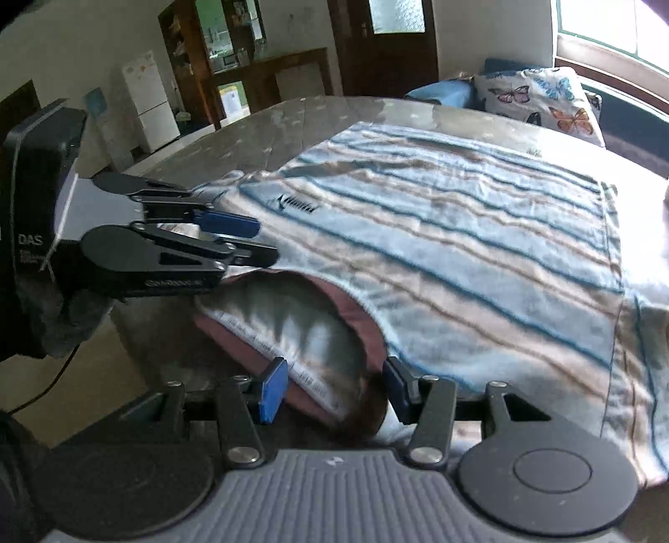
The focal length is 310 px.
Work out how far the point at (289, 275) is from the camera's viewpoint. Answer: approx. 230 mm
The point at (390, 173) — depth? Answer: approx. 345 mm
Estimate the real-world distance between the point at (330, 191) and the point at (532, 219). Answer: approx. 215 mm
